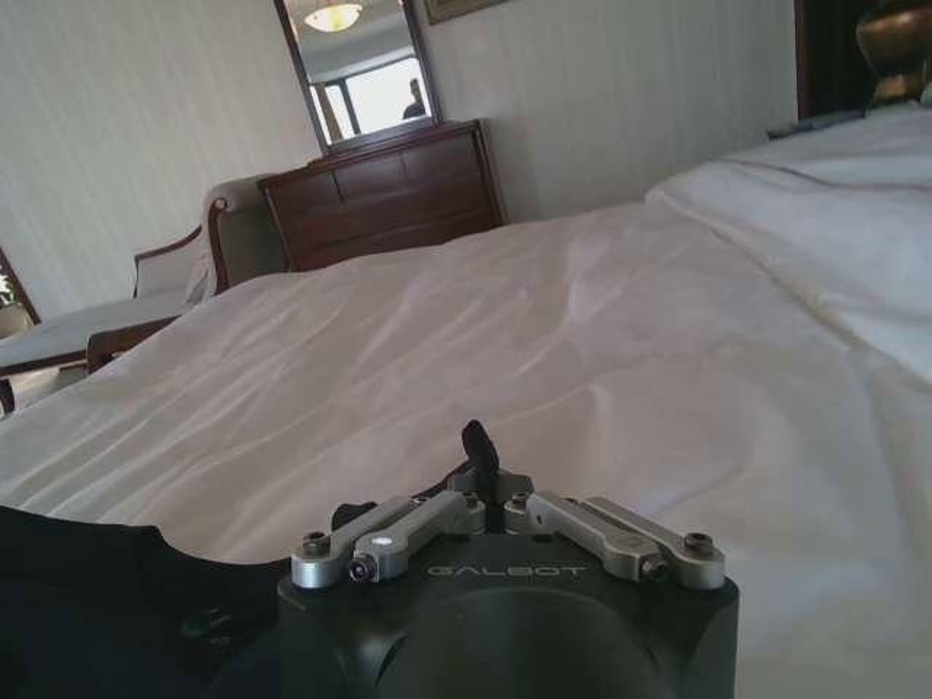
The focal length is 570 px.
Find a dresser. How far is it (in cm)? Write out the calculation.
Location: (415, 190)
Endpoints: (279, 229), (489, 170)
Apparent size = sqrt((489 - 279)**2 + (229 - 170)**2) = 218 px
True size ~ 112.2 cm
Depth = focal length * true size / apparent size = 570 * 112.2 / 218 = 293.4 cm
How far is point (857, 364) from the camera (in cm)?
46.4
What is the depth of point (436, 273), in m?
1.028
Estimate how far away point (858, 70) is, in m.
2.624
